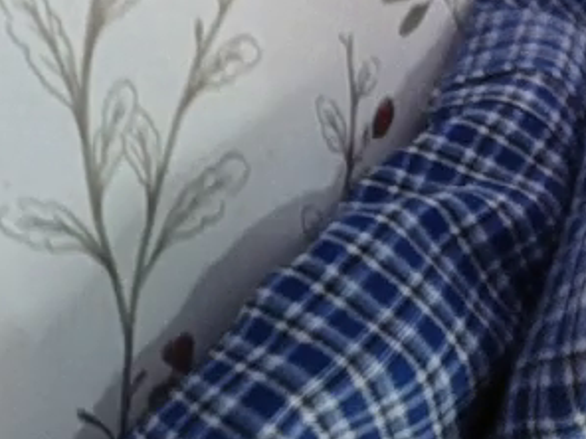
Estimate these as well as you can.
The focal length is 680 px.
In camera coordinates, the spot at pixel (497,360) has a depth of 106 millimeters.
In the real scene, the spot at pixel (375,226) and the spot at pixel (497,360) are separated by 31 millimeters, point to point.
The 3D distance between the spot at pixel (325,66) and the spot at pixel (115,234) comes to 45 millimeters.
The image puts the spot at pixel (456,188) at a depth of 112 millimeters.
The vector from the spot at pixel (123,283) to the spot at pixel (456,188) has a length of 57 millimeters.
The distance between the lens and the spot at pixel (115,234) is 84 millimeters.
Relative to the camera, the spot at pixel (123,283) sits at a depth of 86 millimeters.
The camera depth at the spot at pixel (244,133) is 97 millimeters.
